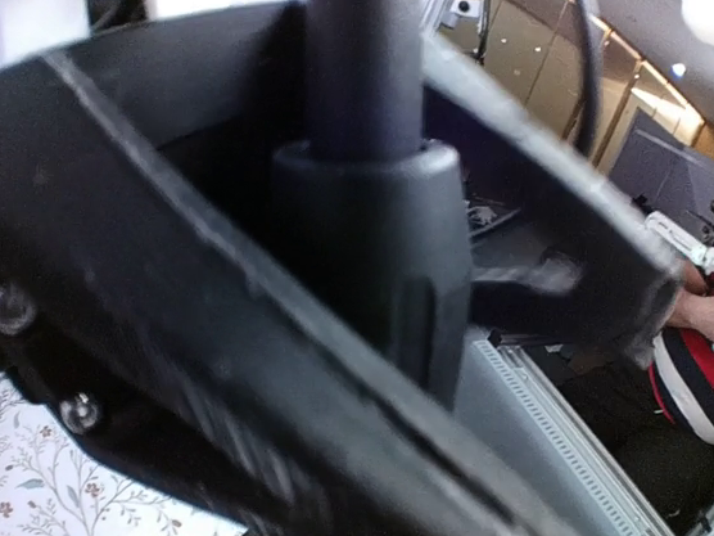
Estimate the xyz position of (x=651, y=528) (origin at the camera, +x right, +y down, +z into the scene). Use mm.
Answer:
(462, 416, 499)

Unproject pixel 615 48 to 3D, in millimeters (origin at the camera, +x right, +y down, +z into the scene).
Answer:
(2814, -2378, 3780)

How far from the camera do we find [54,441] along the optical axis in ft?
1.199

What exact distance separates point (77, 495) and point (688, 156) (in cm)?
409.7

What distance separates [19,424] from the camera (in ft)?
1.175

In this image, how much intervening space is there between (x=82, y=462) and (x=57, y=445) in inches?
1.42

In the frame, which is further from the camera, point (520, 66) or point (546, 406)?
point (520, 66)

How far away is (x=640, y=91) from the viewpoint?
395.6 cm

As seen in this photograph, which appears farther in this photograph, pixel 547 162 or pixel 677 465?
pixel 677 465

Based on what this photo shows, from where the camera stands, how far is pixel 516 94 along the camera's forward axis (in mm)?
3990

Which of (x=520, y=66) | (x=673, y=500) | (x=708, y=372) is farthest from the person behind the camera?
(x=520, y=66)

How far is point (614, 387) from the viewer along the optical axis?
2.901ft

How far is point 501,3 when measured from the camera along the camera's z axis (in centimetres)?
348.7

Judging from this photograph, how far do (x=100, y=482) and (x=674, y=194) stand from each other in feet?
12.952

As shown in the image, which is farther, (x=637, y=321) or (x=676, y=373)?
(x=676, y=373)

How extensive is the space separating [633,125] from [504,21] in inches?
62.47

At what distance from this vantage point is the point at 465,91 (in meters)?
0.066

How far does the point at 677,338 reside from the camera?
80.5 cm

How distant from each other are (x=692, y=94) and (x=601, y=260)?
5.820 metres

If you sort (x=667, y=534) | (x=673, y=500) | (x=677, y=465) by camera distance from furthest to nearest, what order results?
(x=677, y=465) → (x=673, y=500) → (x=667, y=534)

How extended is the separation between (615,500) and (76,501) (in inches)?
28.58

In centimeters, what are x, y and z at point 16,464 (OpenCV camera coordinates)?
(-34.5, 20.1, 32.1)

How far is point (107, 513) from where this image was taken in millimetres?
330
